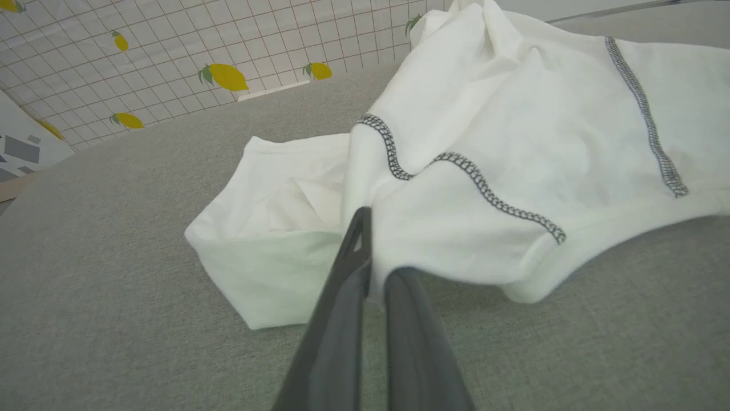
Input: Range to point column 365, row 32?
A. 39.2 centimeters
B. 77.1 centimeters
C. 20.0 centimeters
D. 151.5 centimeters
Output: B. 77.1 centimeters
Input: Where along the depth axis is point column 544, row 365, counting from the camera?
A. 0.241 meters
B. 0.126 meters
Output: B. 0.126 meters
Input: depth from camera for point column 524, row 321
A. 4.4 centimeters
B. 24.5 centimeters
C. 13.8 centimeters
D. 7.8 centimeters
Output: C. 13.8 centimeters
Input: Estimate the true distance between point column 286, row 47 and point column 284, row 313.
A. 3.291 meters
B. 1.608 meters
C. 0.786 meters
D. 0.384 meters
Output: C. 0.786 meters
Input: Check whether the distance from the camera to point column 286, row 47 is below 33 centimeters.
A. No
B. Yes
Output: A. No
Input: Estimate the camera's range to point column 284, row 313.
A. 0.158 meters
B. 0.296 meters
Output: A. 0.158 meters
